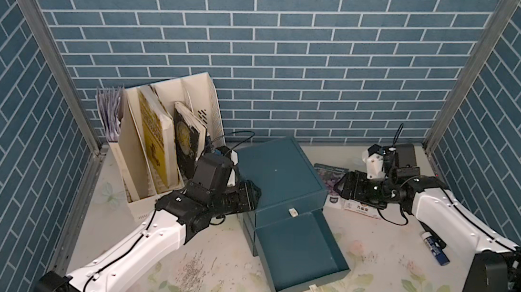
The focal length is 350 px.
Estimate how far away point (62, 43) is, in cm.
97.6
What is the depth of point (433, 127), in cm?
122.5
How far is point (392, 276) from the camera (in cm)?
94.0
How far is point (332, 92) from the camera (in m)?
1.11
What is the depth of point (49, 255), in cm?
100.6
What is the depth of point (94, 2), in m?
0.89
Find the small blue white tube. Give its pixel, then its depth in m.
(436, 249), 0.964 m
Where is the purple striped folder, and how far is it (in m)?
(110, 99), 0.925 m
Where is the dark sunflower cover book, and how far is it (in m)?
(190, 131), 1.003 m
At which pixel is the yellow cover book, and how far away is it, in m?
(161, 141), 0.957 m
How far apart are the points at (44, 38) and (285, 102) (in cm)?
70.5
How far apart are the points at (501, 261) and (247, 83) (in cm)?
80.3
